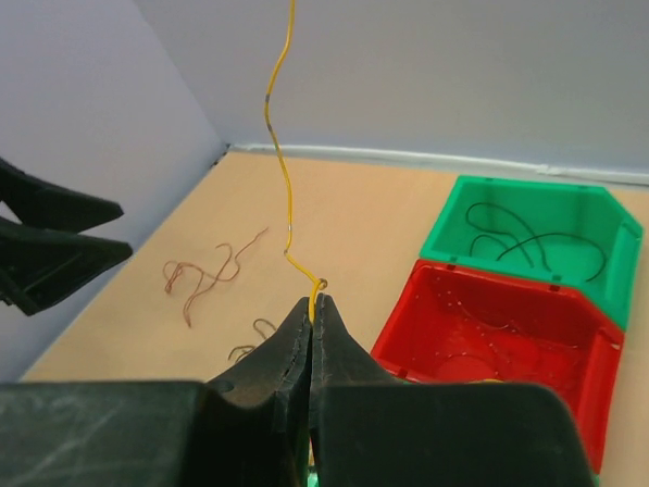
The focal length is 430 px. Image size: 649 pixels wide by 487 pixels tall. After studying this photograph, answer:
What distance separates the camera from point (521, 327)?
391 mm

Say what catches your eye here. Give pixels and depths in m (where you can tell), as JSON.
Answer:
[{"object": "yellow cable", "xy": [289, 202]}, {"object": "red bin", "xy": [400, 319], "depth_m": 0.379}]

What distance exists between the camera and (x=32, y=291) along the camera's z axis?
0.31m

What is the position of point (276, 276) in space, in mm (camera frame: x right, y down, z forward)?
(-64, 44, 574)

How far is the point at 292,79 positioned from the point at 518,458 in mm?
696

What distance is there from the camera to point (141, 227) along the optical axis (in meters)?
0.79

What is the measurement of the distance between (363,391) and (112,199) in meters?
0.80

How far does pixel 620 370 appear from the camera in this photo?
1.173 feet

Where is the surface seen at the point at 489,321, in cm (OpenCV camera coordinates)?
(15.8, 7.4, 40.5)

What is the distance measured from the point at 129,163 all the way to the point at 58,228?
0.40 m

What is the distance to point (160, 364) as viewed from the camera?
54.0cm

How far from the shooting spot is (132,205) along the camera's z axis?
76.6 cm

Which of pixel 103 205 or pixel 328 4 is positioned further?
pixel 328 4

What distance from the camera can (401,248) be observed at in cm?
53.4

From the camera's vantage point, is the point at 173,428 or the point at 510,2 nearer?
the point at 173,428

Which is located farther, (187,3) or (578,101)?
(187,3)

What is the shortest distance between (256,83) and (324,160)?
0.557 ft

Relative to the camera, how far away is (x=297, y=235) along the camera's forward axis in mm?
616
